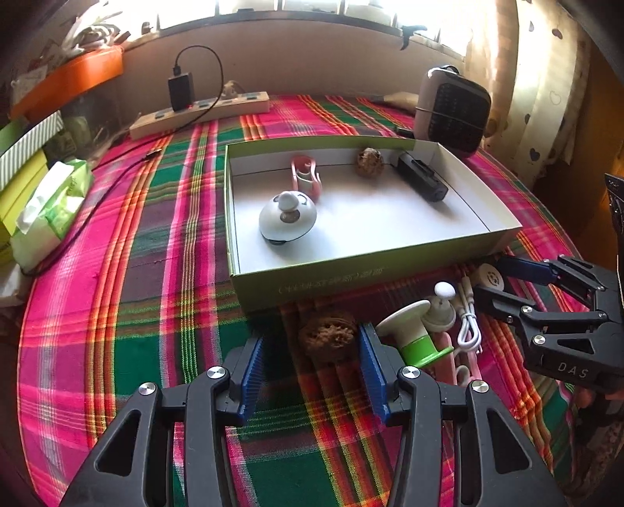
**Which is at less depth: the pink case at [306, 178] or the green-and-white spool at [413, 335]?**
green-and-white spool

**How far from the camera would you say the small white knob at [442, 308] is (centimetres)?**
12.2

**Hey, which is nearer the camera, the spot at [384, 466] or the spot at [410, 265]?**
spot at [384, 466]

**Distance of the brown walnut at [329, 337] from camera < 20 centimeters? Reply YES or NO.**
YES

